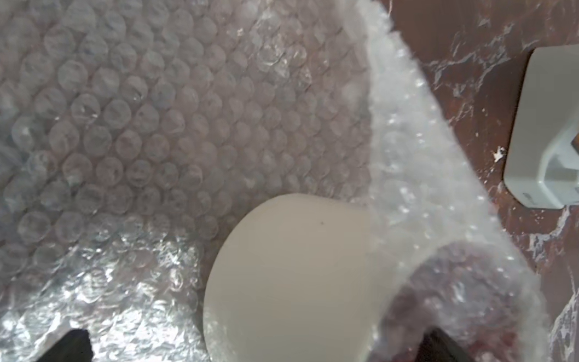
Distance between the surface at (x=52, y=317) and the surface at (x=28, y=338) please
8 mm
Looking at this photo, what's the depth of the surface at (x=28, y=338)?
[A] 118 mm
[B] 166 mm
A
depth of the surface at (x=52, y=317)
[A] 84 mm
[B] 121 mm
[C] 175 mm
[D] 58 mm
B
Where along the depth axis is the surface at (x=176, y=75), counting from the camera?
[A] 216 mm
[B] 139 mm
B
